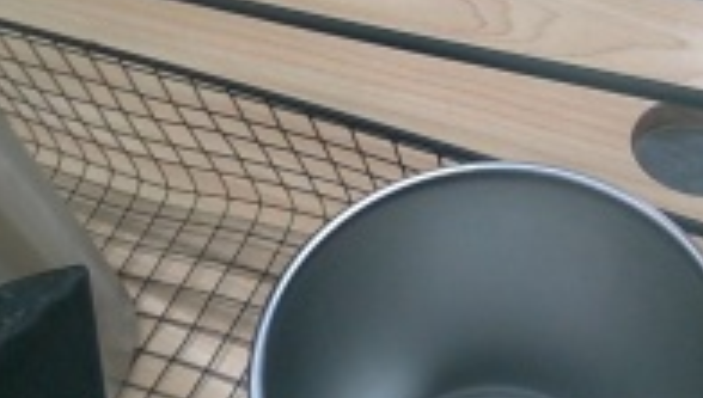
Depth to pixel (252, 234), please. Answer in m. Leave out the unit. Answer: 0.289
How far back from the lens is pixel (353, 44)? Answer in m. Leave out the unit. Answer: 0.348
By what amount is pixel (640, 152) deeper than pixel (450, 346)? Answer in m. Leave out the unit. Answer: 0.109
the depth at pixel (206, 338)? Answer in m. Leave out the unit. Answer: 0.264
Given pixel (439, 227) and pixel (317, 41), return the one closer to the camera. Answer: pixel (439, 227)
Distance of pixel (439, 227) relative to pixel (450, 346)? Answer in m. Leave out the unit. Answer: 0.033
